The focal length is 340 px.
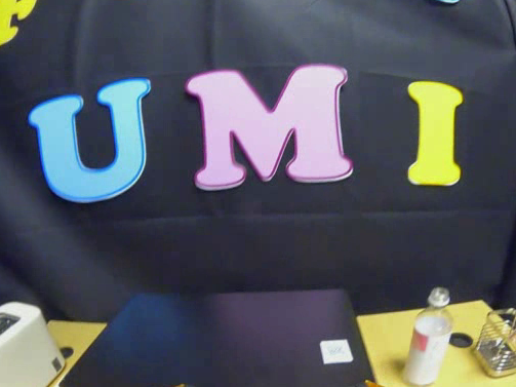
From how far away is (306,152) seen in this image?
79.5 cm

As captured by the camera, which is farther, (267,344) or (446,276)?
(446,276)

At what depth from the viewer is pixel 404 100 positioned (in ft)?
2.54

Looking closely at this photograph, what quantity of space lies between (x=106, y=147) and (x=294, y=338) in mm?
696

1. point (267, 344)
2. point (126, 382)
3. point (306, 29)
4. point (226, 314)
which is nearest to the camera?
point (126, 382)

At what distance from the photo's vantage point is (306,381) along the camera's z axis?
249 mm

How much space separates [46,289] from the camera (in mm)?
822

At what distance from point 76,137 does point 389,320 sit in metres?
0.90

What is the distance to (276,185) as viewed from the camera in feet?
2.64

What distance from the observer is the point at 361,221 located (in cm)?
82.0

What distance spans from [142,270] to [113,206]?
0.21 m

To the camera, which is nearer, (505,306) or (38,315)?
(38,315)

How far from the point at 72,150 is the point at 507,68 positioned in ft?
4.16

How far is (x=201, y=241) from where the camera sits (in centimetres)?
82.2

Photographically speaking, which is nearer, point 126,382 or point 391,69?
point 126,382

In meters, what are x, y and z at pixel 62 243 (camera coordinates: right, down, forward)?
(-0.541, 0.132, 0.807)

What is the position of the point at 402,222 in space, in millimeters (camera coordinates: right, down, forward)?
(377, 74, 821)

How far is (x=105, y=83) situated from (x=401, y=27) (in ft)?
2.53

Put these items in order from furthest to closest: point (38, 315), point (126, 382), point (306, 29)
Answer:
1. point (306, 29)
2. point (38, 315)
3. point (126, 382)

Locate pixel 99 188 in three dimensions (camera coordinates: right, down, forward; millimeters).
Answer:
(-405, -31, 797)

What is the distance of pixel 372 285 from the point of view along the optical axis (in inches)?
33.28

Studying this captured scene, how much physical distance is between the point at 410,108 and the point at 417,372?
2.270 ft

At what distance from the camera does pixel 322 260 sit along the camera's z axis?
83.4 centimetres
